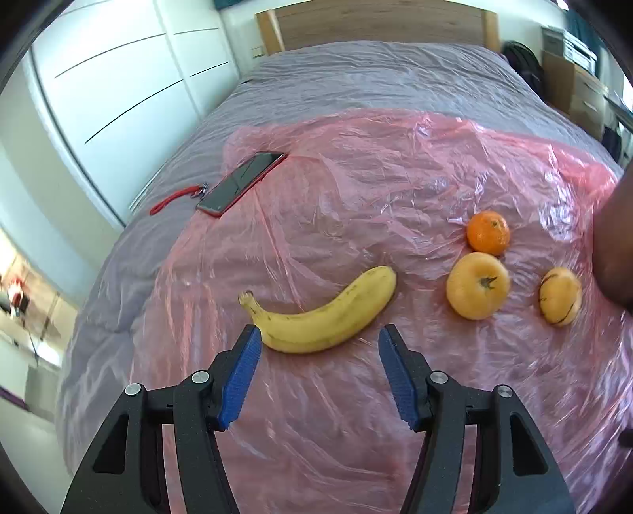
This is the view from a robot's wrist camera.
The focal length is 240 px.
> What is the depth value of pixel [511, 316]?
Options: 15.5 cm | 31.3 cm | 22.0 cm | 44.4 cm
15.5 cm
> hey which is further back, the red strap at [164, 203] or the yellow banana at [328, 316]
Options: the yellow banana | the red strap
the red strap
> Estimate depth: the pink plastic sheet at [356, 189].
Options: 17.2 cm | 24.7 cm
24.7 cm
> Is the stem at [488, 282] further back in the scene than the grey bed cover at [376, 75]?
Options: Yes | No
No
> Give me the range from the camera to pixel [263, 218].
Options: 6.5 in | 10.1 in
10.1 in
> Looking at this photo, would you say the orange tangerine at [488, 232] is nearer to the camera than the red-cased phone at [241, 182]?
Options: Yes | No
Yes
